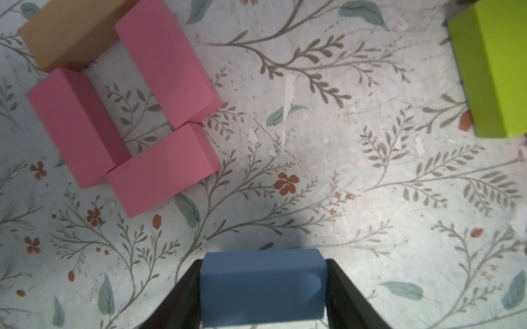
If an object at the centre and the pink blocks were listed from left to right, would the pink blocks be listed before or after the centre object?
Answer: before
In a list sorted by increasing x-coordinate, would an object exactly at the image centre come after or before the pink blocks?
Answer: after
